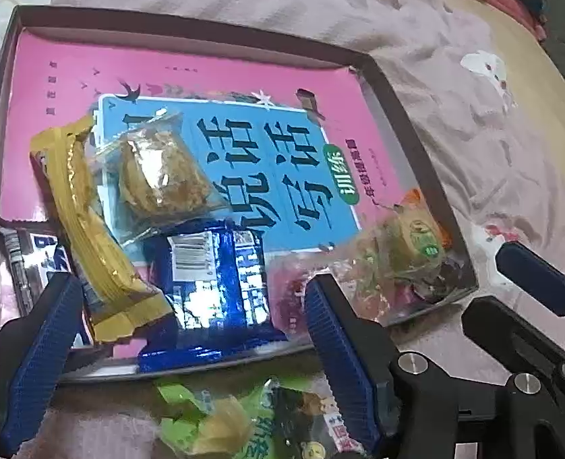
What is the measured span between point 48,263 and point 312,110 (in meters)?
0.231

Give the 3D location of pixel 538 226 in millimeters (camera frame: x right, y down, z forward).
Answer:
(307, 8, 428)

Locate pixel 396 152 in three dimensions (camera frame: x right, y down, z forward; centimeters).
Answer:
(9.6, -6.1, 33.6)

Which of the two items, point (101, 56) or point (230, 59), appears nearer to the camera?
point (101, 56)

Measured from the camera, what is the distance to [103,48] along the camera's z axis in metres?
0.245

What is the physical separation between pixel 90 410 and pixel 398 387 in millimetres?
140

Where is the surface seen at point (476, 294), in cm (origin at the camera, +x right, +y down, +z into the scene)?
(16.0, 5.6, 31.2)

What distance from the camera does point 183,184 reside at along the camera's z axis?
0.667 ft

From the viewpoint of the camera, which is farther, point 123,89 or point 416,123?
point 416,123

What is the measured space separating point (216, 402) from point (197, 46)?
0.791 feet

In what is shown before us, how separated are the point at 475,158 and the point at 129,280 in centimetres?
37.3

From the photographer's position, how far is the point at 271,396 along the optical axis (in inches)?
7.88

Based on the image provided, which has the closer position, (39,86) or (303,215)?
(39,86)

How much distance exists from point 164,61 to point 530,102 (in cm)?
69.9

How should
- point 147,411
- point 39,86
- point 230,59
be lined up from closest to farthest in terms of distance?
point 147,411 < point 39,86 < point 230,59

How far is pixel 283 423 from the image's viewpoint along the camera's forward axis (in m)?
0.191

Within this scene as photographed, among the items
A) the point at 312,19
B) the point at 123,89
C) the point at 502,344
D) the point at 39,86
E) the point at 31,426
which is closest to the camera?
the point at 31,426

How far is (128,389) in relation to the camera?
17.1 centimetres

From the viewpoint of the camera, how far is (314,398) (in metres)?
0.197

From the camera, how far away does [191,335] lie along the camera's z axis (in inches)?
6.96

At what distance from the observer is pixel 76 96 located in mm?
222

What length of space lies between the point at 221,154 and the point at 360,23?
0.785 feet

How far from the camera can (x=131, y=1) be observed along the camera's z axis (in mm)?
278
